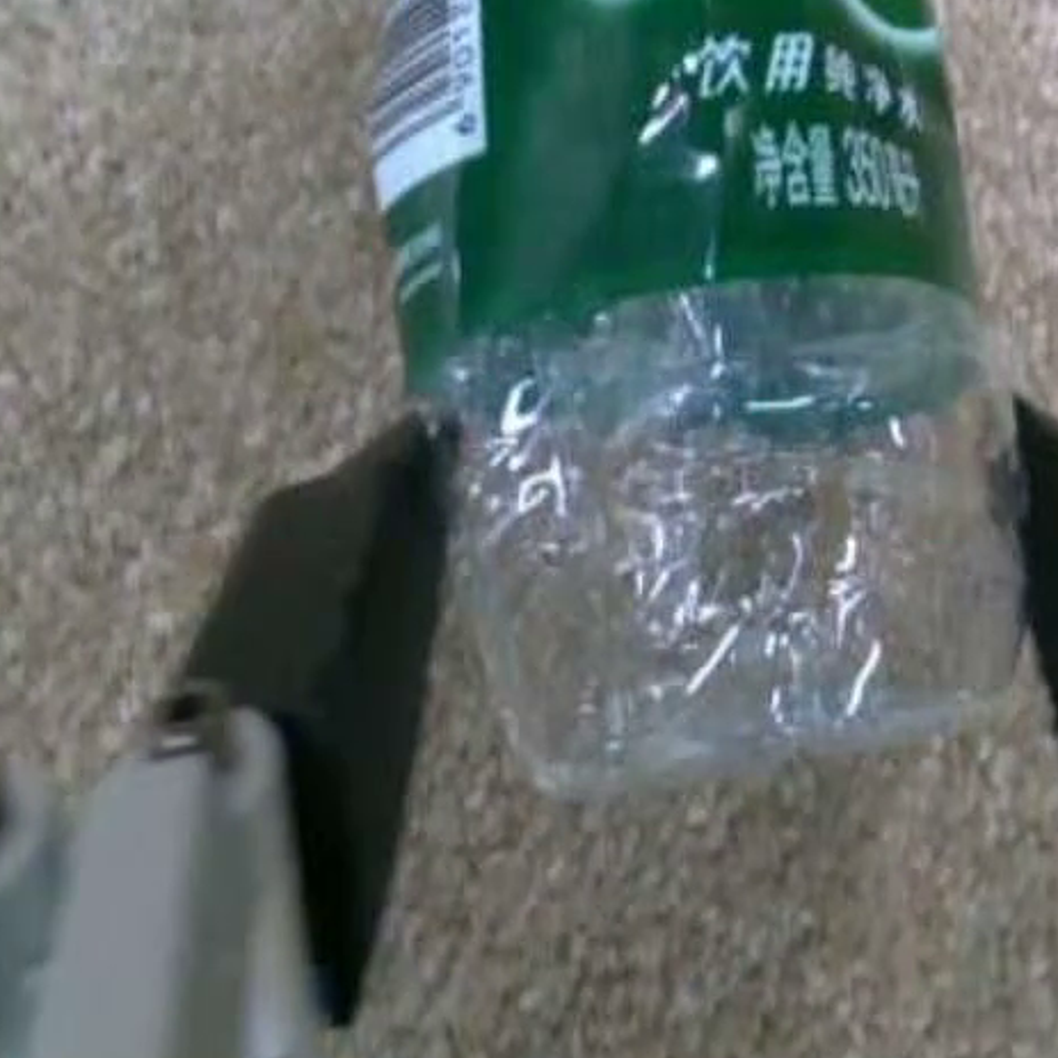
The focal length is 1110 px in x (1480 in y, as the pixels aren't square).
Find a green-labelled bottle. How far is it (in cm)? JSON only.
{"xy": [670, 179], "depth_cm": 10.6}
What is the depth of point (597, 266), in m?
0.106
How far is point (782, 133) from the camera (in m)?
0.106
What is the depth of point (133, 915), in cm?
6.7
